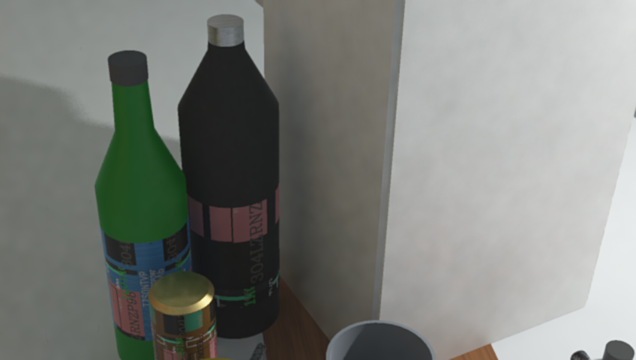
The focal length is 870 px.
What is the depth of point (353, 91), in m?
0.678
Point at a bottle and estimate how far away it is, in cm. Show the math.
Pixel: (232, 181)
Edges: (185, 177), (278, 176)
Apparent span = √((278 − 185)² + (177 − 176)²) = 93 px
Actual span ≈ 8.2 cm
Depth = focal length × actual span ÷ apparent span = 870 × 8.2 ÷ 93 = 76.7 cm
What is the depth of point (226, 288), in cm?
81.0
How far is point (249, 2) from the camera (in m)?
1.582
